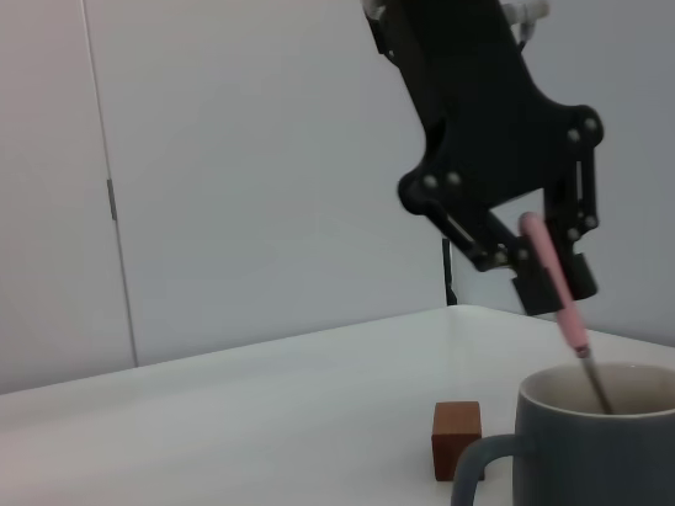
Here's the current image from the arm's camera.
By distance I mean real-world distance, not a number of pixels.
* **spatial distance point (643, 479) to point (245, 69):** 65.5 cm
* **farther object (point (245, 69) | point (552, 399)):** point (245, 69)
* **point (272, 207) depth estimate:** 86.8 cm
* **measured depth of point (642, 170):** 71.3 cm
